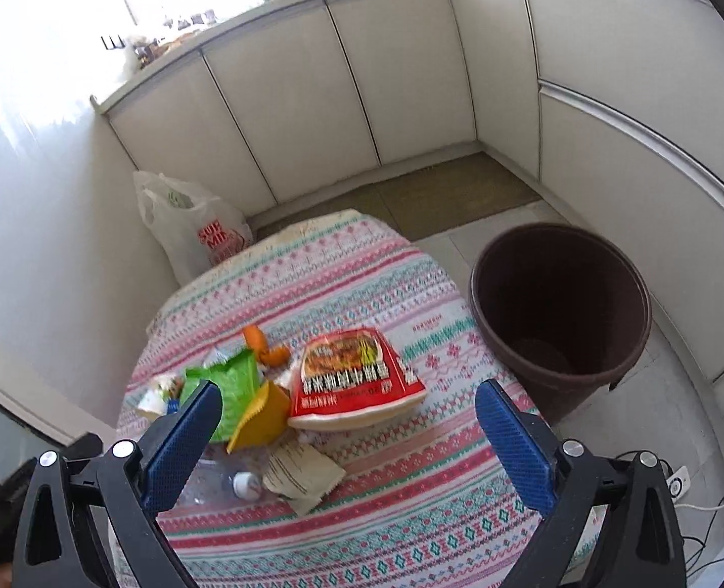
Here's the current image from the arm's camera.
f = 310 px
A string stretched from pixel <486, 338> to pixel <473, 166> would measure 0.96 m.
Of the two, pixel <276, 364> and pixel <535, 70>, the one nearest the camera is pixel <276, 364>.
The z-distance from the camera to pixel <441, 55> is 0.79 m.
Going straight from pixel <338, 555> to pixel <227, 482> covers 0.14 m.
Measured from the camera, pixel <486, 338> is 0.33 m away.
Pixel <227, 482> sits 0.28 m from the camera.
